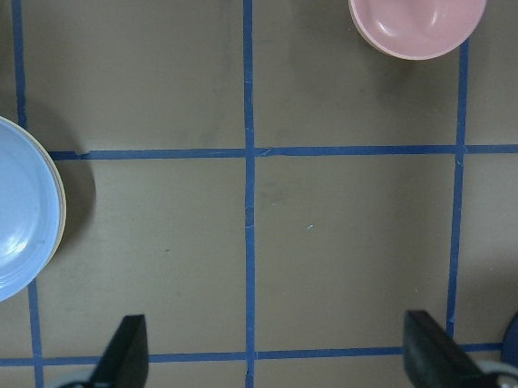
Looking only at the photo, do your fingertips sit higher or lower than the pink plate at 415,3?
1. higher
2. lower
2
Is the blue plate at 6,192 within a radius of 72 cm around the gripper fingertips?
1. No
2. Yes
2
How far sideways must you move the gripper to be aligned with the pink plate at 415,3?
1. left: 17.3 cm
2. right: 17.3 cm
2
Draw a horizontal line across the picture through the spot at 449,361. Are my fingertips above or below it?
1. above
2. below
1
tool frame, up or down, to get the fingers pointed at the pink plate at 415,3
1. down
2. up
2
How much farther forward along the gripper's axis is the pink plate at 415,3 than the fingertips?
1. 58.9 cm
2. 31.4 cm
2
